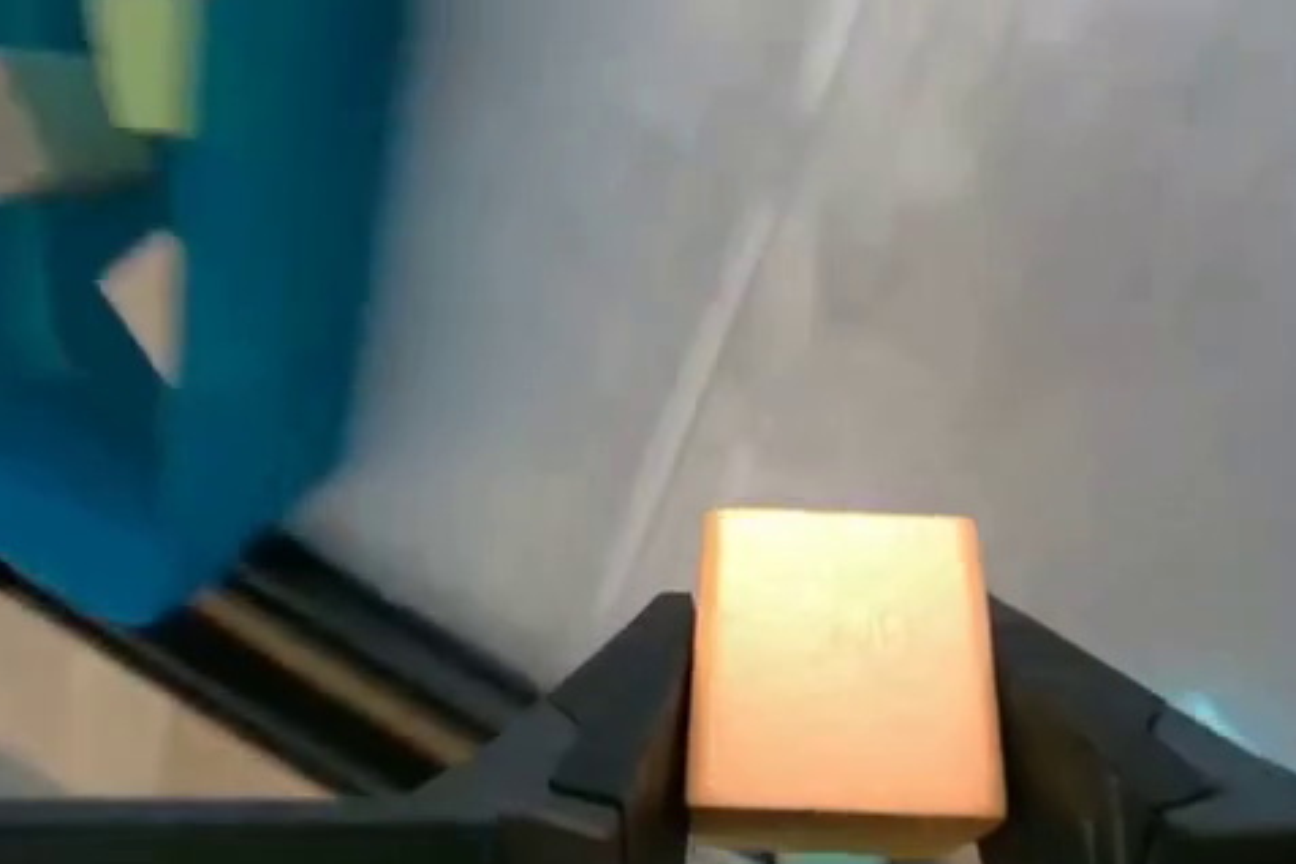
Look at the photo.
**Would you mind estimating how wide the orange block is in cm?**
Approx. 2.8cm.

**Roughly how far is the blue bin at (205, 379) from the orange block at (840, 672) in the actual scene in cm?**
Approx. 15.9cm.

**Which is the closer of the two, the orange block or the blue bin?**
The orange block.

